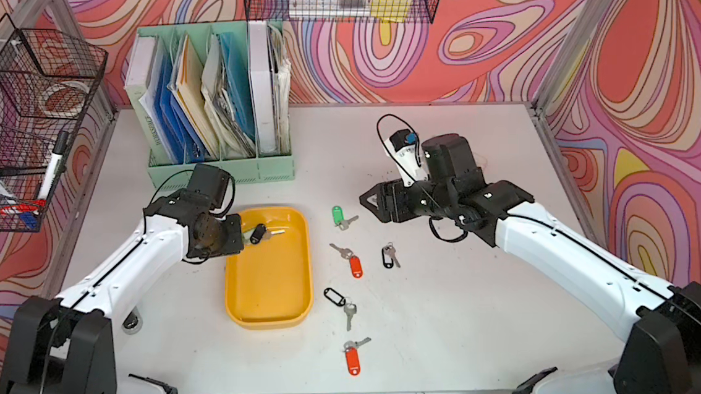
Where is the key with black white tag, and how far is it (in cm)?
(329, 293), 90.3 cm
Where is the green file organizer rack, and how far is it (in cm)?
(212, 99), 93.3 cm
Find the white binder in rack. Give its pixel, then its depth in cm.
(261, 87), 95.4 cm
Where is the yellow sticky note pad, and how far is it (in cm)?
(384, 5), 93.1 cm
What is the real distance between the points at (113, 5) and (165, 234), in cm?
68.0
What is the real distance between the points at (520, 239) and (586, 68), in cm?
73.6
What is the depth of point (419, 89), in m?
1.237
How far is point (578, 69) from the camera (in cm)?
111.3
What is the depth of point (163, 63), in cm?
100.0
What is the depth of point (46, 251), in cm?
98.5
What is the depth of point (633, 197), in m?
0.927
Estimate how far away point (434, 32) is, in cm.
111.1
